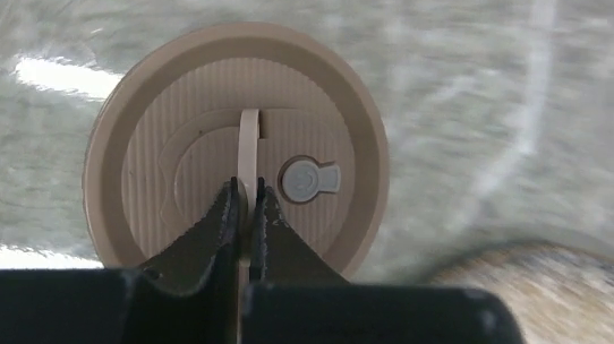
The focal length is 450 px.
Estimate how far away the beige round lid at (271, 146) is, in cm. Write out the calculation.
Actual span ≈ 10.7 cm
Edges: (90, 140), (386, 151)
Span in the image = √((386 - 90)² + (151 - 140)²) = 296 px
Distance from the camera = focal length · actual span / span in the image = 450 · 10.7 / 296 = 16.3 cm
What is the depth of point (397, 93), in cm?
22.6
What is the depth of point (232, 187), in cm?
13.8
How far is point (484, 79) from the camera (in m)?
0.24
